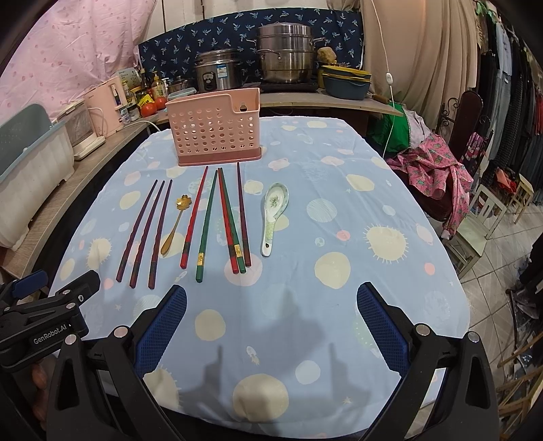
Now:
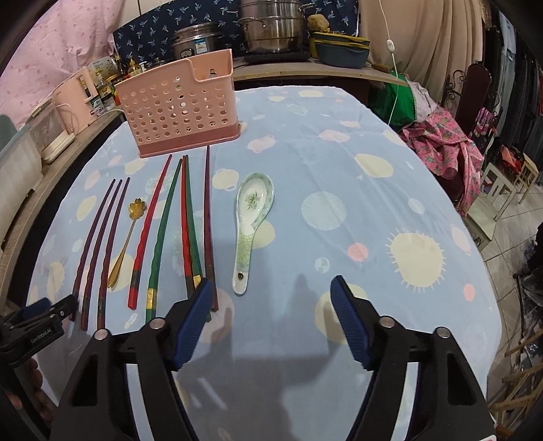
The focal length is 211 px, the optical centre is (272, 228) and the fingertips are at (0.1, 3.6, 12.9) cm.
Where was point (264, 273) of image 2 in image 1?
[282, 244]
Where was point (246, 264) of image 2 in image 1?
[270, 238]
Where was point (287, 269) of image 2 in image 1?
[296, 242]
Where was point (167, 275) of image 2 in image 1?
[213, 246]
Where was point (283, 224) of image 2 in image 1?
[294, 217]
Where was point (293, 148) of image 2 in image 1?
[302, 169]
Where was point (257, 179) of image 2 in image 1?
[277, 187]
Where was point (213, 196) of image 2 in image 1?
[245, 197]
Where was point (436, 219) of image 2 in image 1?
[404, 220]
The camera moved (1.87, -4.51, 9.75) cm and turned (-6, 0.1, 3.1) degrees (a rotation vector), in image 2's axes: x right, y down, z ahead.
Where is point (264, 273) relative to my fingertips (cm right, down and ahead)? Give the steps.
Match in image 1: (282, 244)
Lens distortion: small
Without the rotation = (282, 244) rotated by (6, -0.1, -3.1) degrees = (282, 221)
Shift in y = 221 - 273 = -52 px
Pixels from centre = 221 - 228 = -7 px
Depth = (focal length * move down - pixels from centre * move ahead) / shift = (211 * (-4.51) - (-7) * 9.75) / (-52) = (-951.61 - (-68.25)) / (-52) = -883.36 / (-52) = 17.0 cm
Right of the camera = (x - centre x) * depth / focal length = (264 - 272) * 17.0 / 211 = -0.6 cm
Down from the camera = (y - centre y) * depth / focal length = (273 - 228) * 17.0 / 211 = 3.6 cm
Offset = (right, down, depth) - fingertips = (-0.6, 3.6, 17.0) - (0.1, 3.6, 12.9) = (-0.7, 0.0, 4.1) cm
Is that point where the fingertips would close? no
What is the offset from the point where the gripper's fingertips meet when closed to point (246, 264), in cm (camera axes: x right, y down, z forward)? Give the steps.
Match in image 1: (270, 238)
Lens distortion: small
Without the rotation = (270, 238) rotated by (6, -0.1, -3.1) degrees = (270, 216)
Shift in y = 216 - 264 = -48 px
Pixels from centre = 216 - 228 = -12 px
Depth = (focal length * move down - pixels from centre * move ahead) / shift = (211 * (-4.51) - (-12) * 9.75) / (-48) = (-951.61 - (-117)) / (-48) = -834.61 / (-48) = 17.4 cm
Right of the camera ≈ -2.3 cm
Down from the camera ≈ 3.0 cm
Offset = (right, down, depth) - fingertips = (-2.3, 3.0, 17.4) - (0.1, 3.6, 12.9) = (-2.4, -0.6, 4.5) cm
Is that point where the fingertips would close? no
